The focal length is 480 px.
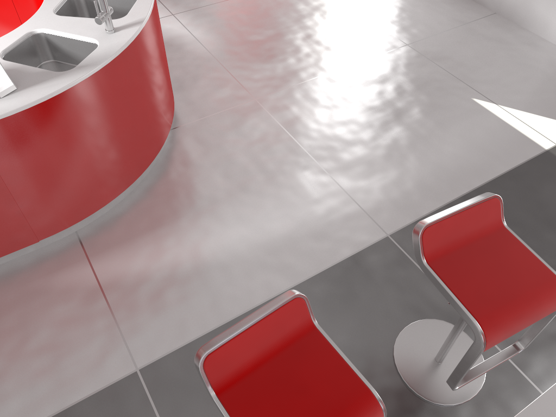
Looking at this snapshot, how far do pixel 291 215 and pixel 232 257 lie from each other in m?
0.45

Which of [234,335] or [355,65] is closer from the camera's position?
[234,335]

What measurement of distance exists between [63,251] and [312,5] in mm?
3260

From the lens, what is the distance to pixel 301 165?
312 cm

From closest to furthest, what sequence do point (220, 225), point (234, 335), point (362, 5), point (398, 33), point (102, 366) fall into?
point (234, 335)
point (102, 366)
point (220, 225)
point (398, 33)
point (362, 5)

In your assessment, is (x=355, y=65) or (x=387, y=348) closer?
(x=387, y=348)

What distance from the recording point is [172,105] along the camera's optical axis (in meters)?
3.27

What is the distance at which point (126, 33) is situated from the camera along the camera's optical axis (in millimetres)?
2471

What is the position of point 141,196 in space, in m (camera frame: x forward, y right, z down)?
(2.92, -0.82, -0.07)

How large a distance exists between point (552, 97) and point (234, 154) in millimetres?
2454

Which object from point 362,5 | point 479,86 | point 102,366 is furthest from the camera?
point 362,5

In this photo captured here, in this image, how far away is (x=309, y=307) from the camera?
154cm

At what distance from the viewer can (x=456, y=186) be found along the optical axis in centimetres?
301

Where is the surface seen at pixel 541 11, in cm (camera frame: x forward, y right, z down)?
(414, 226, -169)

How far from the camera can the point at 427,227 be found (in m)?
1.69

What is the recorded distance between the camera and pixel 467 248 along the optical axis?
1.76 m

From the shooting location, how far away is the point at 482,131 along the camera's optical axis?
336cm

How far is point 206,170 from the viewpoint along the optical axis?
3072 mm

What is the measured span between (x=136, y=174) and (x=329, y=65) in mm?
1882

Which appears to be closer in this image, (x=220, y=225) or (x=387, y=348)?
(x=387, y=348)

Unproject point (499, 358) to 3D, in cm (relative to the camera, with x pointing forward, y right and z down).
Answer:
(196, 90, 61)

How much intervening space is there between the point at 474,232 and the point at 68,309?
193 centimetres

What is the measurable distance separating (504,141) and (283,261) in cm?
182
